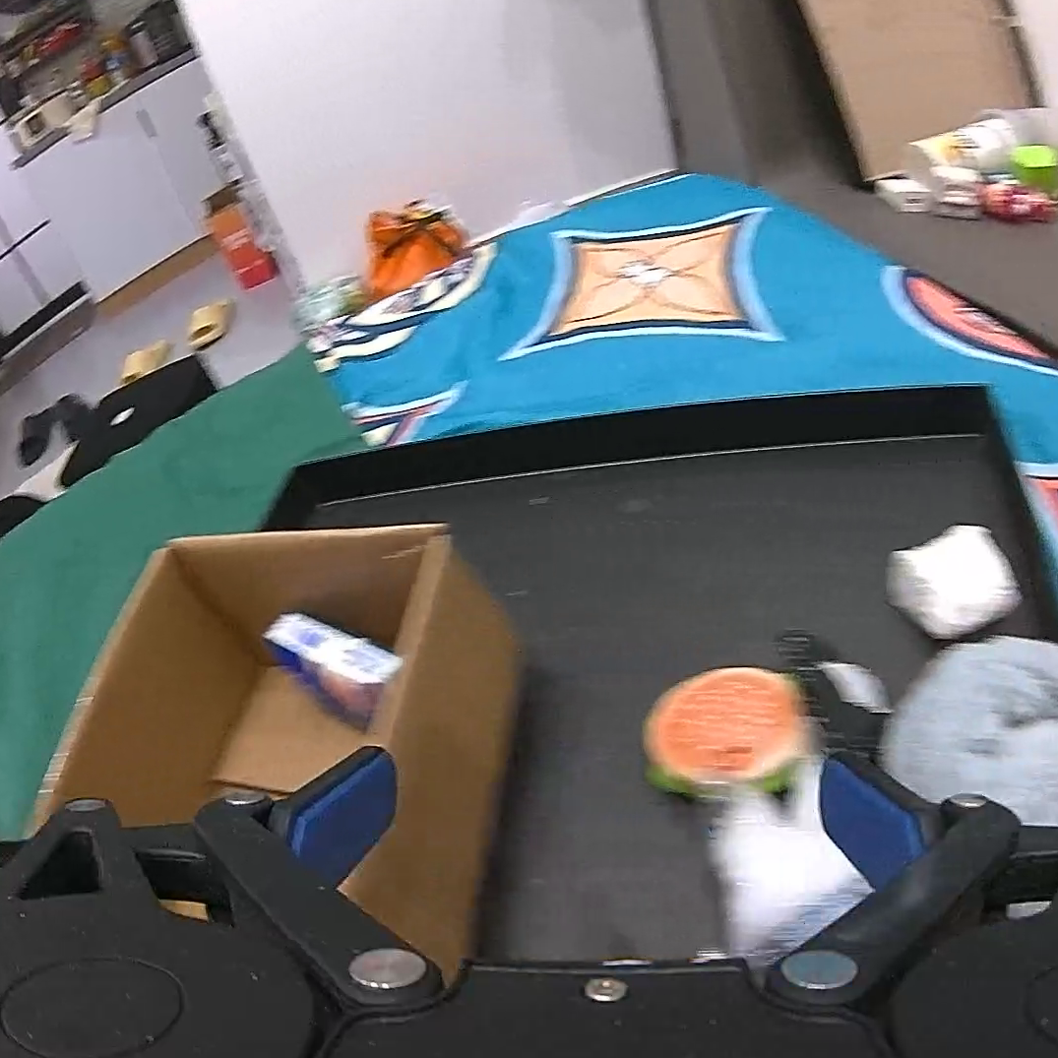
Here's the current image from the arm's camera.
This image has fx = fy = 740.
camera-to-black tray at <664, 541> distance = 14 inches
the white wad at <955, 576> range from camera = 11 inches
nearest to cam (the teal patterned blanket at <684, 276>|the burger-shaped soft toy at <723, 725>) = the burger-shaped soft toy
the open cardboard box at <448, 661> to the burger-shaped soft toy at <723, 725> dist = 4 inches
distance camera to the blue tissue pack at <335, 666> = 11 inches
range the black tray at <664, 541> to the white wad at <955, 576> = 6 inches
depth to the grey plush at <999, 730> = 8 inches
